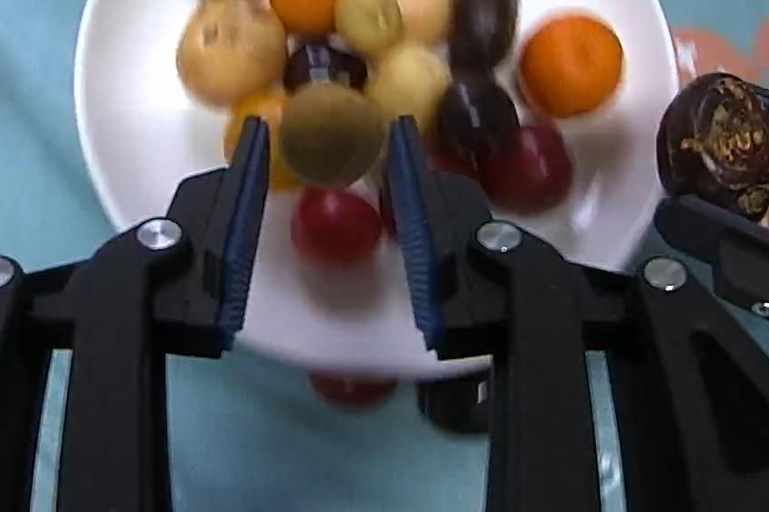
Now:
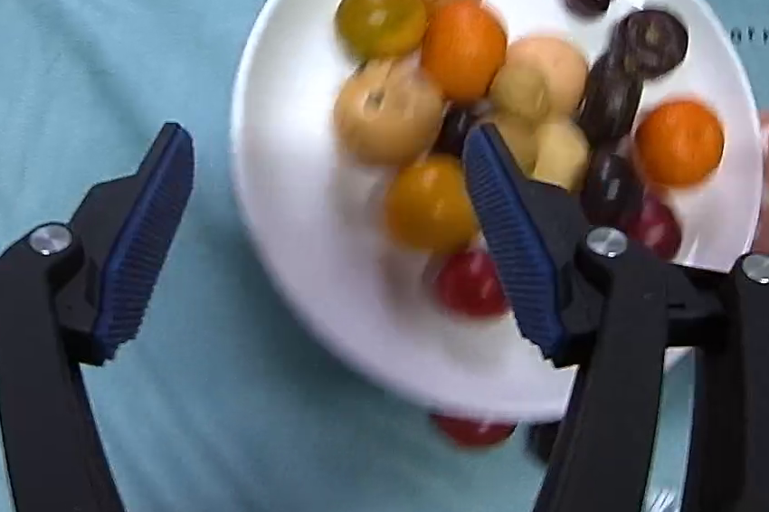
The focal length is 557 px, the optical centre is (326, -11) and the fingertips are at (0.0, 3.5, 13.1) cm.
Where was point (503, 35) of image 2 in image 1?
out of view
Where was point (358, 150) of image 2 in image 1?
[199, 88]
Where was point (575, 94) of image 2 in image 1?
[439, 16]
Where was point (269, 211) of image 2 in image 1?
[112, 156]
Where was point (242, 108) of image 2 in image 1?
[85, 55]
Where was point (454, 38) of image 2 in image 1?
out of view
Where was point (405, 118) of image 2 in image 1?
[240, 50]
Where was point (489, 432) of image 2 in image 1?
[361, 388]
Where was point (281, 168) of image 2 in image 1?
[129, 114]
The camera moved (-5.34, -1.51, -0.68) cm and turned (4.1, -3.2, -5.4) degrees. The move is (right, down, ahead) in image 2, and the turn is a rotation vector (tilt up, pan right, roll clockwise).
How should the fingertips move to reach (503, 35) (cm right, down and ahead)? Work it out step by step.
Same point in image 1: out of view, so can't triangulate
Depth by eye ≈ 22.9 cm
Right of the camera ≈ 7.6 cm
Down from the camera ≈ 2.0 cm
From the fingertips = (right, down, depth) - fingertips = (7.6, 2.0, 22.9) - (0.0, 3.5, 13.1) = (7.6, -1.5, 9.8) cm
Would closing now pinch that exact spot? no
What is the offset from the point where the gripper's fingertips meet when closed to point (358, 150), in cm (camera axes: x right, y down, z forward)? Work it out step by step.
Same point in image 1: (199, 88)
Lens distortion: small
Without the rotation = (199, 88) rotated by (-4.1, 3.2, 5.4) degrees = (219, 117)
Disparity in x = 219 - 358 = -139 px
Pixels from centre = 219 - 326 = -107 px
Depth = (focal length * move right - pixels from centre * move ahead) / disparity = (557 * (-5.34) - (-107) * (-0.68)) / (-139) = (-2974.38 - 72.76) / (-139) = -3047.14 / (-139) = 21.9 cm
Right of the camera ≈ 1.3 cm
Down from the camera ≈ 6.6 cm
From the fingertips = (right, down, depth) - fingertips = (1.3, 6.6, 21.9) - (0.0, 3.5, 13.1) = (1.3, 3.1, 8.8) cm
Would closing now pinch that exact spot? no
